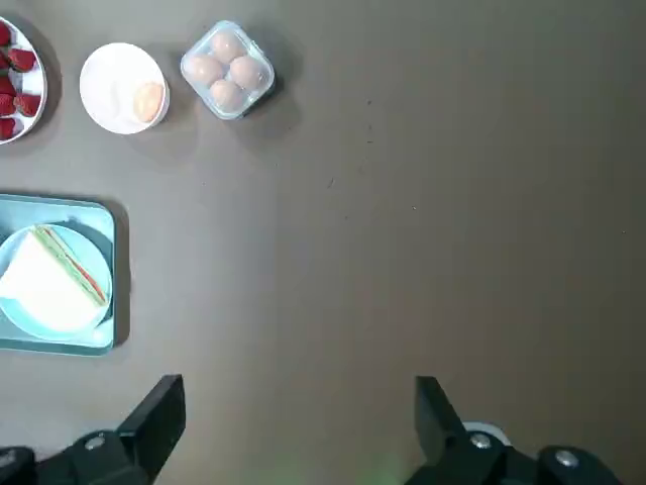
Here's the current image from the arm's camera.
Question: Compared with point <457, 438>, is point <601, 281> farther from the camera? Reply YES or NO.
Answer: YES

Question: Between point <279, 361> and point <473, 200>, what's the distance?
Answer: approx 39.8 centimetres

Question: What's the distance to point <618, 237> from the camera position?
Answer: Somewhere near 59.3 centimetres.

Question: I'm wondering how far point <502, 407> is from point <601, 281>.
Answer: It's about 25.6 centimetres.

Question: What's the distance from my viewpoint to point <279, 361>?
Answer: Roughly 63.8 centimetres from the viewpoint.

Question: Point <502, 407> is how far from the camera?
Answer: Point <502, 407> sits about 64.1 centimetres away.

